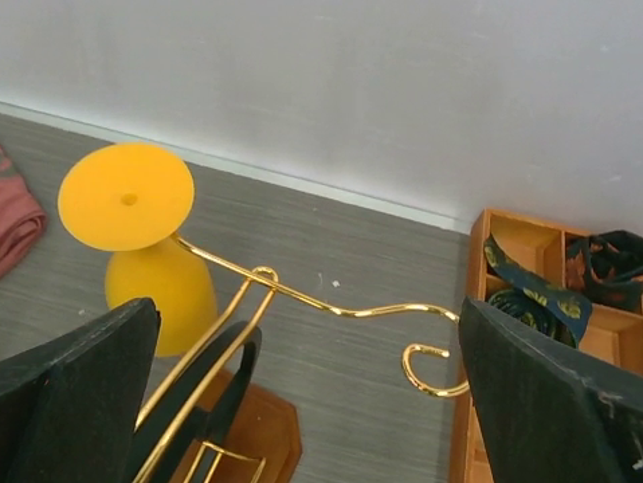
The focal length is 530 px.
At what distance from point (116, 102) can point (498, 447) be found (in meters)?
0.606

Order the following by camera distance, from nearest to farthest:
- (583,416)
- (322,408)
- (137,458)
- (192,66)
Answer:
(583,416)
(137,458)
(322,408)
(192,66)

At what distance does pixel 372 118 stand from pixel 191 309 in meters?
0.278

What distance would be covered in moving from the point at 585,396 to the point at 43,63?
2.156 ft

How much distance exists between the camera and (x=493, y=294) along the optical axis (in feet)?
1.757

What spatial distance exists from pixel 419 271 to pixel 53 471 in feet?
1.709

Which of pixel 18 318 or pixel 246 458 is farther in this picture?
pixel 18 318

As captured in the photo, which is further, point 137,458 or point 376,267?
point 376,267

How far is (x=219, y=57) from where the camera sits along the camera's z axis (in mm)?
520

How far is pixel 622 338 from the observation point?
0.556m

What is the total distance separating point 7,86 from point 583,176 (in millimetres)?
668

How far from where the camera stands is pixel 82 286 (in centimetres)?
53.7

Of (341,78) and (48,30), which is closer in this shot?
(341,78)

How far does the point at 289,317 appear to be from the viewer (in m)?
0.544

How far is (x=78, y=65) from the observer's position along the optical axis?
0.577 m

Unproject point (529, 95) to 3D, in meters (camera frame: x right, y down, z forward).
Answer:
(0.186, -0.130, 0.473)

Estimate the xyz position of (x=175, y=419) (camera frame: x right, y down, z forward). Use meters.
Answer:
(-0.061, 0.075, 0.219)

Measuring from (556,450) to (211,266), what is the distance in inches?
19.65

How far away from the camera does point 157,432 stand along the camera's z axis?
0.215 metres

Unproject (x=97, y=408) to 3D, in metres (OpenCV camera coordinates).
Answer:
(-0.047, 0.035, 0.108)

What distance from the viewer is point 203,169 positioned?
0.626 m

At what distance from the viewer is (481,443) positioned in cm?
47.5

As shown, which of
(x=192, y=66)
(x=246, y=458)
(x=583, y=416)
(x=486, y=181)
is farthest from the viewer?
(x=486, y=181)
